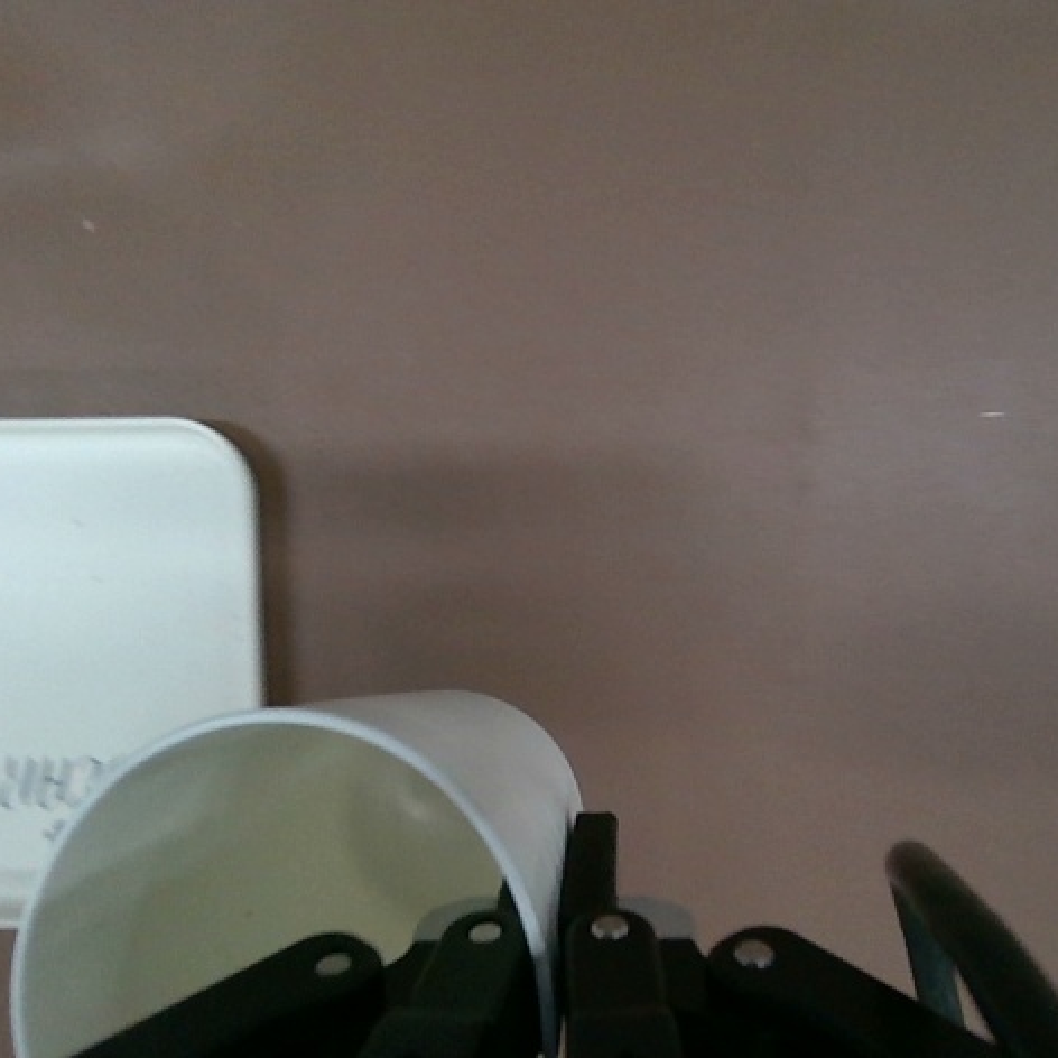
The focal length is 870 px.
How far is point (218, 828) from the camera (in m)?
0.161
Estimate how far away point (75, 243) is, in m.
0.364
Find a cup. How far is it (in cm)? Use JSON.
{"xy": [256, 830], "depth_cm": 17.1}
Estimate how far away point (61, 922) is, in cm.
12.8
